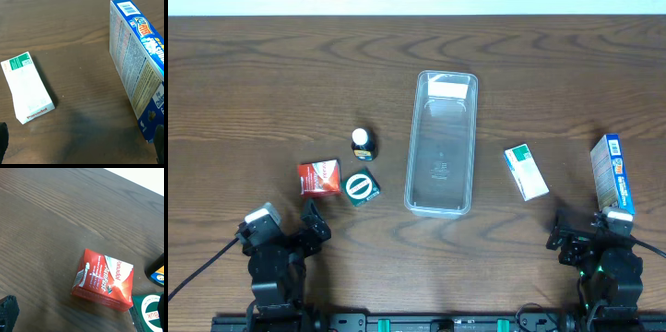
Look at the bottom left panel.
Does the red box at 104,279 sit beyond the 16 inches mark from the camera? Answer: no
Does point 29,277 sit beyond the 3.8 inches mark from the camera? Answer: yes
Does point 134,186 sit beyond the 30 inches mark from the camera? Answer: no
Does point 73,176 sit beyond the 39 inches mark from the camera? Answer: no
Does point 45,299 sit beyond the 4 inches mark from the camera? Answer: yes
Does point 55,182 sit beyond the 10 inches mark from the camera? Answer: yes
